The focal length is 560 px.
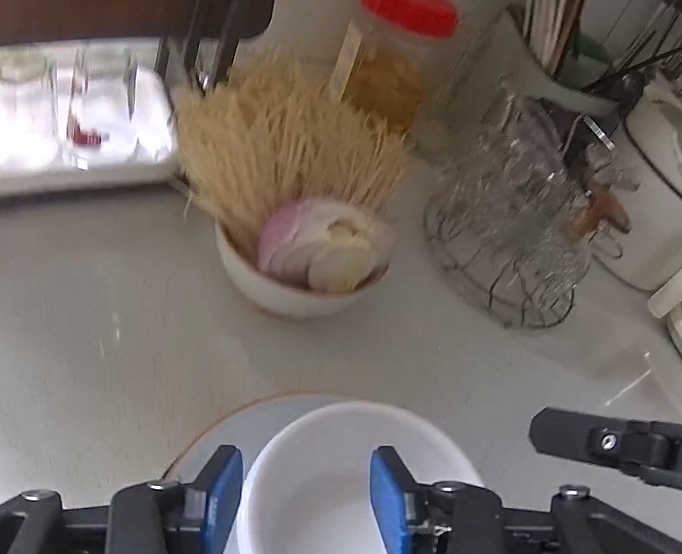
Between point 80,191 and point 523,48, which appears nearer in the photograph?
point 80,191

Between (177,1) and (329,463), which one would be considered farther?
(177,1)

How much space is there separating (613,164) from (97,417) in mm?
476

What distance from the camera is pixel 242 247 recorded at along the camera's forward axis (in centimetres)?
34.4

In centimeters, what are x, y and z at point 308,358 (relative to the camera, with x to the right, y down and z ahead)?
(-2.2, 5.5, 38.5)

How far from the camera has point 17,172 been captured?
0.377m

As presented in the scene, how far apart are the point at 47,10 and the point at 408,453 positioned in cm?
38.5

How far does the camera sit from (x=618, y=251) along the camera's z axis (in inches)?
23.12

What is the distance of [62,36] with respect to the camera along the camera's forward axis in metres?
0.365

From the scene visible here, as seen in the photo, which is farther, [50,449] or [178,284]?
[178,284]

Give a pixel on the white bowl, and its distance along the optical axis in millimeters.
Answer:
[347,504], 291 millimeters

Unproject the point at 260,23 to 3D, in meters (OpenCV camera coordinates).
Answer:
(-0.064, -0.213, 0.436)

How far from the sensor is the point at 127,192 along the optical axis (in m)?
0.421

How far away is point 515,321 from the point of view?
0.483m

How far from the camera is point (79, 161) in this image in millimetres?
401

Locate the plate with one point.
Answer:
(206,445)

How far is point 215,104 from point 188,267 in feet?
0.402

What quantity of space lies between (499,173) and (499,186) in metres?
0.011

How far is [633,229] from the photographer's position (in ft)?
1.847
